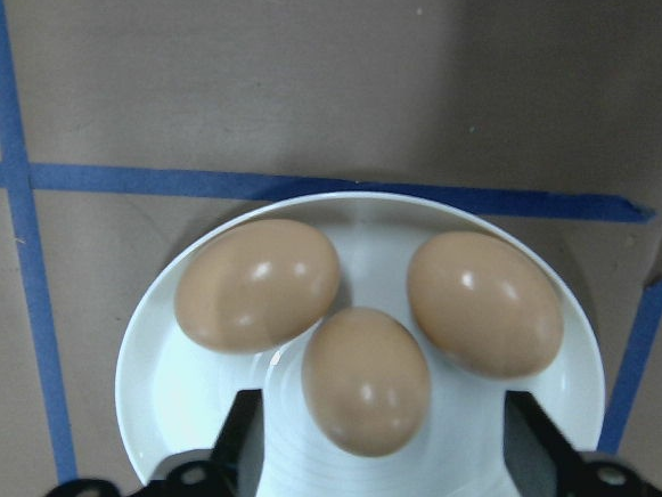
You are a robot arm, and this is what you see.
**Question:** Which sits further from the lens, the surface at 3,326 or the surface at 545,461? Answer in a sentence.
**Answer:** Of the two, the surface at 545,461 and the surface at 3,326, the farther is the surface at 3,326.

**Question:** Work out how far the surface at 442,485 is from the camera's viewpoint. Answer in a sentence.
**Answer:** The surface at 442,485 appears at a camera distance of 22.6 centimeters.

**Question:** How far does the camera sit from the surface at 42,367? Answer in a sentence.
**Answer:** The surface at 42,367 sits 22.2 centimeters from the camera.

